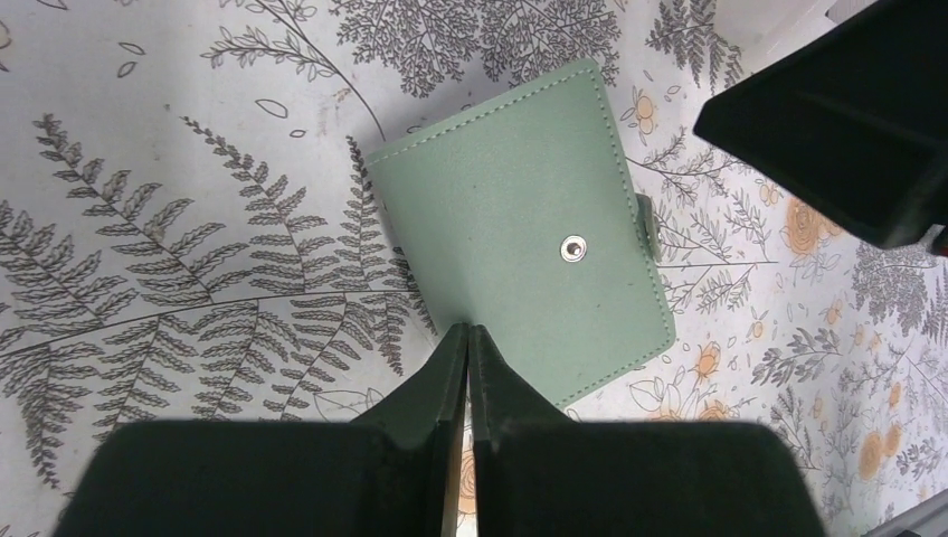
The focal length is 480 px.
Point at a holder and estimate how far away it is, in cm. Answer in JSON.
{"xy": [514, 224], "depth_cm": 15.1}
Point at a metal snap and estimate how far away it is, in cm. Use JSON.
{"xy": [572, 248], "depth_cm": 15.8}
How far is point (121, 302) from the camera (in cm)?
12.1
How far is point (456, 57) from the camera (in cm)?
16.2
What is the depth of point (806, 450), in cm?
31.5
